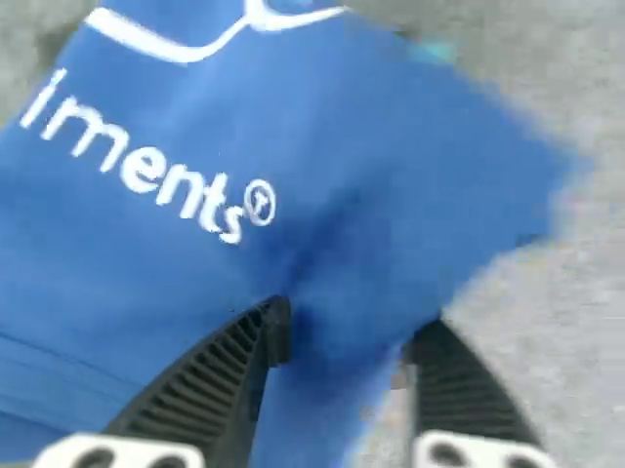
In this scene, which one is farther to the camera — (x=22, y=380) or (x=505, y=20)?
(x=505, y=20)

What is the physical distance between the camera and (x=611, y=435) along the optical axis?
31.2cm

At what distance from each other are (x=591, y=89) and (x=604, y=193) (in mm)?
65

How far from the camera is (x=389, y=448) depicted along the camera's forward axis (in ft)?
0.896

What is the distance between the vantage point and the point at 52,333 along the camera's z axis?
14.7cm

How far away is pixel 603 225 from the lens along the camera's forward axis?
28.1 centimetres

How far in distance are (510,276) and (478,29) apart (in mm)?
144

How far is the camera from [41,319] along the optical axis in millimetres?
147

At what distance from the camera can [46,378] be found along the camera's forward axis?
0.145m

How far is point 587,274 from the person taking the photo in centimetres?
28.6

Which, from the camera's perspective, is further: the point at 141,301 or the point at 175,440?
the point at 141,301

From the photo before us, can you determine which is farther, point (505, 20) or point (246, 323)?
point (505, 20)

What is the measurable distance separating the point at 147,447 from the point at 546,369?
0.944 ft

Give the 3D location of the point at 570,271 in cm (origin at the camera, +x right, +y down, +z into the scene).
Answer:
(15.9, 2.4, 28.3)

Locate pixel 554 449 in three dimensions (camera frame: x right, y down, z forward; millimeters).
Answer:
(159, 148, 302)

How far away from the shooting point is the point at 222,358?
0.102 m

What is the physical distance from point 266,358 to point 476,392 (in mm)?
54
